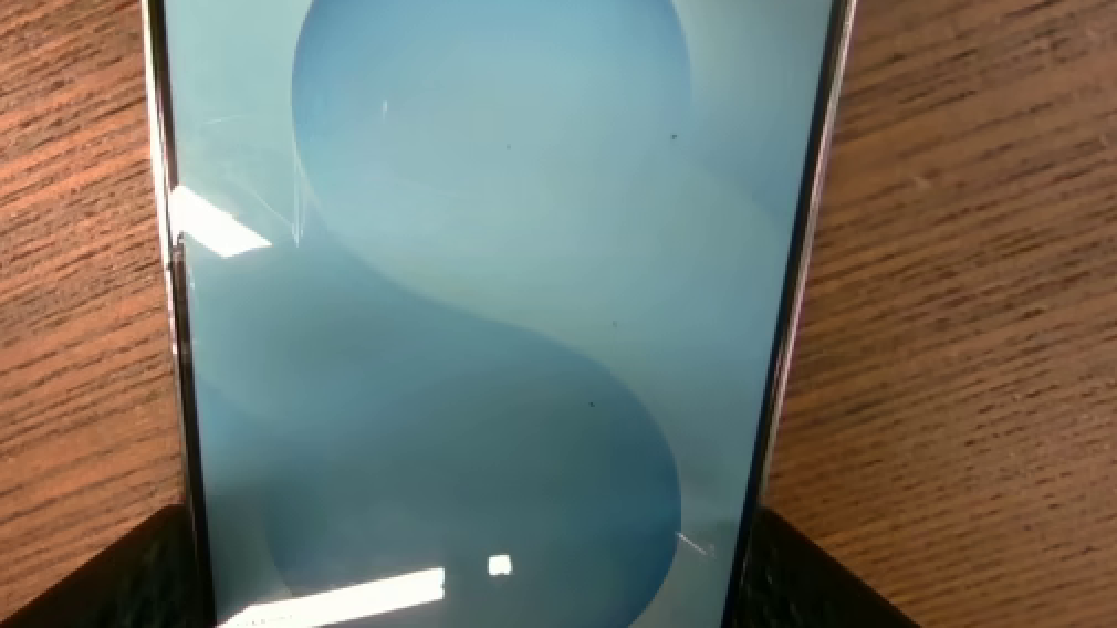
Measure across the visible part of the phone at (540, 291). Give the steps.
True span ≈ 7.3 cm
Endpoints: (169, 291), (799, 291)
Span in pixels = 799 - 169 = 630 px
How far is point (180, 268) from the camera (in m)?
0.080
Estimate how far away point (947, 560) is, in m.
0.100
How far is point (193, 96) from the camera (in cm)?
7.5
